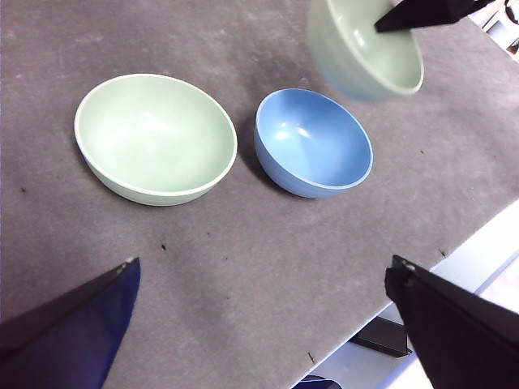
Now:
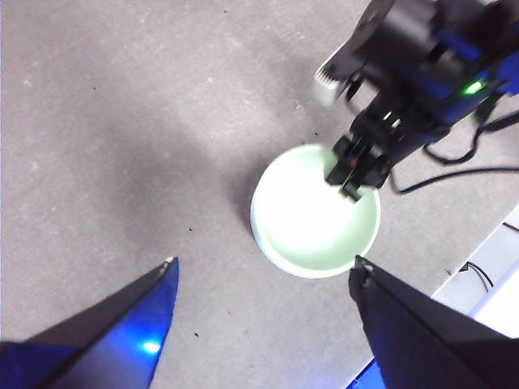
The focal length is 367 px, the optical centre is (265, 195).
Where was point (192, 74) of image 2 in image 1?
[206, 22]
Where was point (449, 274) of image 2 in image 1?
[443, 255]
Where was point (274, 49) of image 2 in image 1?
[285, 32]
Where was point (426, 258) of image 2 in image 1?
[421, 235]
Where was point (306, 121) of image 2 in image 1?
hidden
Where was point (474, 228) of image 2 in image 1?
[463, 221]
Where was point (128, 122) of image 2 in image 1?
[130, 34]
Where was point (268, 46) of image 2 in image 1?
[280, 29]
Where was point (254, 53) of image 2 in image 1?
[266, 29]
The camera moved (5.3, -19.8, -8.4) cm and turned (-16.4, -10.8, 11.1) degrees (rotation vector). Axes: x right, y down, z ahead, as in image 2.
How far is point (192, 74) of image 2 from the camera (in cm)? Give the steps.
Match in image 1: (206, 22)
Lens distortion: small
Without the rotation = (206, 22) rotated by (16.4, 10.8, -11.1) degrees = (222, -112)
Parallax in y = -112 - 74 = -186 px
Pixels from centre = -112 - 195 = -307 px
Depth = (focal length * move down - pixels from centre * move ahead) / parallax = (367 * (-19.8) - (-307) * (-8.4)) / (-186) = (-7266.6 - 2578.8) / (-186) = -9845.4 / (-186) = 52.9 cm
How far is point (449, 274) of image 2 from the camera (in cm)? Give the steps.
Match in image 1: (443, 255)
Lens distortion: small
Without the rotation = (443, 255) rotated by (16.4, 10.8, -11.1) degrees = (539, 103)
Parallax in y = 103 - 274 = -171 px
Pixels from centre = 103 - 195 = -92 px
Depth = (focal length * move down - pixels from centre * move ahead) / parallax = (367 * (-19.8) - (-92) * (-8.4)) / (-171) = (-7266.6 - 772.8) / (-171) = -8039.4 / (-171) = 47.0 cm
